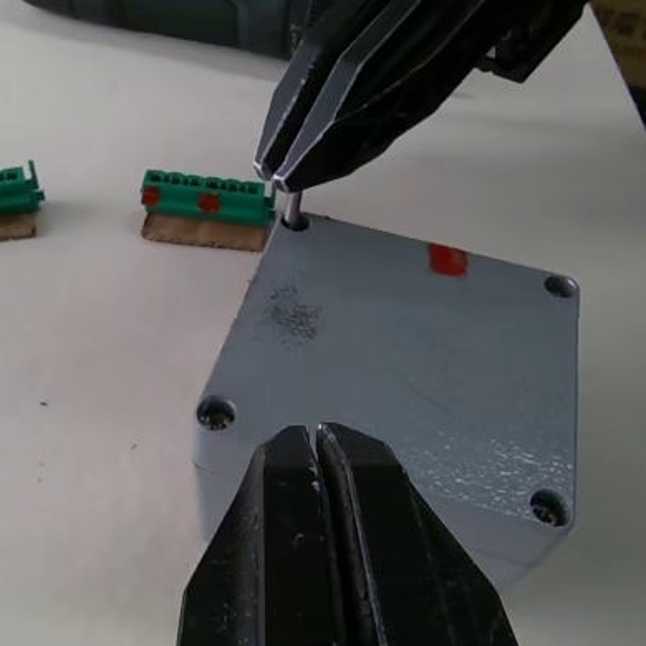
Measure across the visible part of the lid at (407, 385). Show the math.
True size ≈ 7.5 cm
Edge pixels: (228, 338), (575, 429)
Size in the image = sqrt((575 - 228)^2 + (429 - 338)^2) = 359 px
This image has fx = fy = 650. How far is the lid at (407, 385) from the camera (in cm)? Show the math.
Depth = focal length * true size / size in the image = 650 * 7.5 / 359 = 13.6 cm
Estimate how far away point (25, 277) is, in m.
0.222
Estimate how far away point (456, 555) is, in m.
0.067
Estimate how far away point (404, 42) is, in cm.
14.2
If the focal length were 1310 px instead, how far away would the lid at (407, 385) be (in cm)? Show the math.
Depth = focal length * true size / size in the image = 1310 * 7.5 / 359 = 27.4 cm
